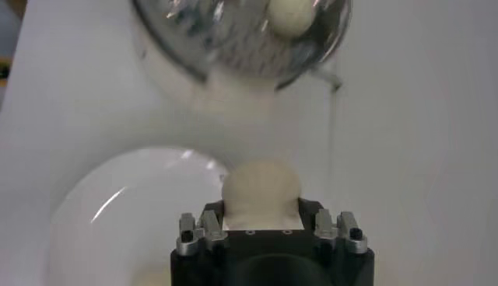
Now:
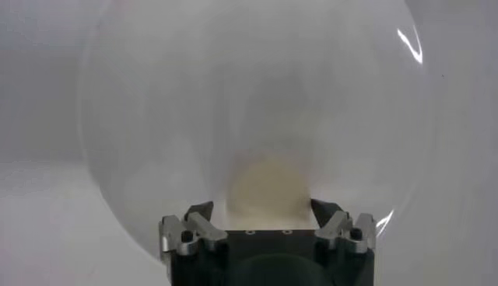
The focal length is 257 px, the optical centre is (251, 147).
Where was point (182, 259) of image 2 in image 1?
on the gripper
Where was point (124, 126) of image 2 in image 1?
[71, 250]
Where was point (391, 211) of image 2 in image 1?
out of view
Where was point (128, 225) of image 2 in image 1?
out of view
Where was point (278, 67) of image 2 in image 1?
[166, 213]
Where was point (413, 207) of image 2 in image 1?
out of view
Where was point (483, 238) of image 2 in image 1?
out of view
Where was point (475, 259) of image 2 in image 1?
out of view
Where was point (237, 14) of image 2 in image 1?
[145, 188]
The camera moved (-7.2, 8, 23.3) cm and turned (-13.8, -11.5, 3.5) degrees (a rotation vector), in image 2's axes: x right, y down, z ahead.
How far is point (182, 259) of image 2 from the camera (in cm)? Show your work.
Same point in image 1: it moves with the camera, so can't triangulate
Depth by eye ~ 14.2 cm
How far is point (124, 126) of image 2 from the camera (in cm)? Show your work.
Same point in image 1: (71, 250)
Lens distortion: small
Corrected for the turn = (71, 250) rotated by (13.8, 11.5, -3.5) degrees = (151, 184)
Shift in y = 184 - 126 = 58 px
Pixels from centre = 184 - 147 = 37 px
Depth = (focal length * move down - pixels from centre * move ahead) / shift = (257 * 8 - 37 * 23.3) / 58 = (2056 - 862.1) / 58 = 1193.9 / 58 = 20.6 cm
